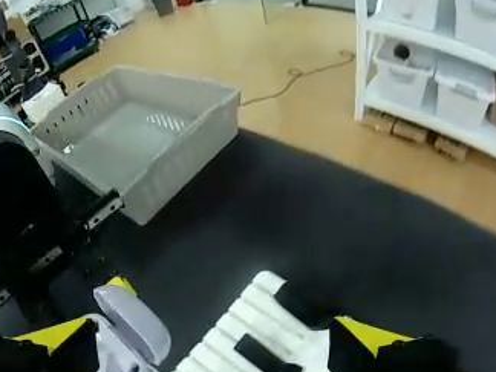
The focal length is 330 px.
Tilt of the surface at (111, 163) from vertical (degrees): 87 deg
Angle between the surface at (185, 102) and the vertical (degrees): 10 deg
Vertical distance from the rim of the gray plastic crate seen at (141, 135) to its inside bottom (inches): 3.1 inches
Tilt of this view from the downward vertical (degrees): 45 deg
